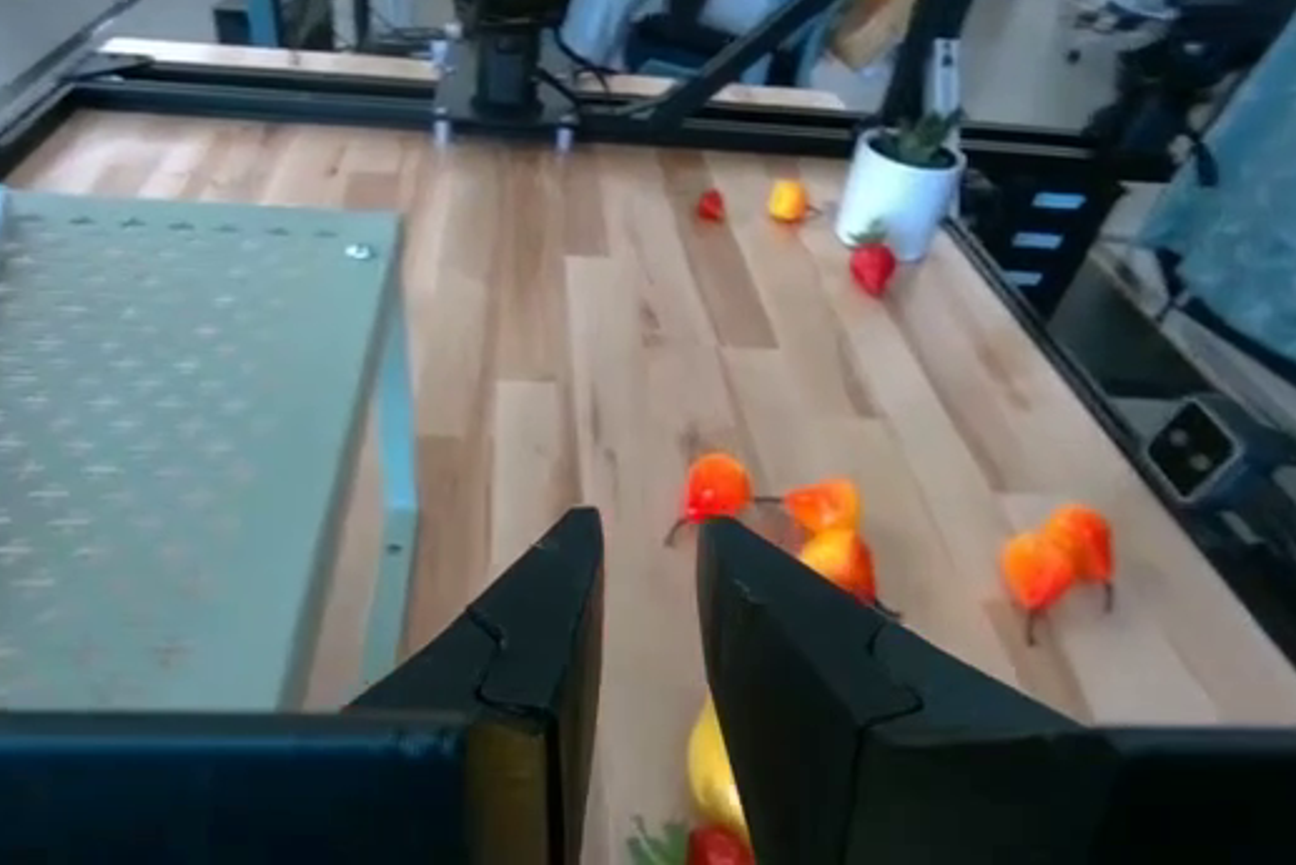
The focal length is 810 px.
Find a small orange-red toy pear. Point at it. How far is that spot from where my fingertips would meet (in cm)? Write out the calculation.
Where the fingertips would meet: pixel (649, 561), depth ≈ 11.0 cm
Small orange-red toy pear: pixel (1039, 572), depth ≈ 36.6 cm
Ahead = object depth − fingertip depth = 36.6 − 11.0 = 25.6 cm
Right of the fingertips ≈ 20.1 cm
Down from the fingertips ≈ 5.1 cm
Distance = √(ahead² + right² + down²) = √(25.6² + 20.1² + 5.1²) = 32.9 cm
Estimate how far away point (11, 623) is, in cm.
15.5
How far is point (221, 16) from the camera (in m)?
2.31
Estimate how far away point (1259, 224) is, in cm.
224.5
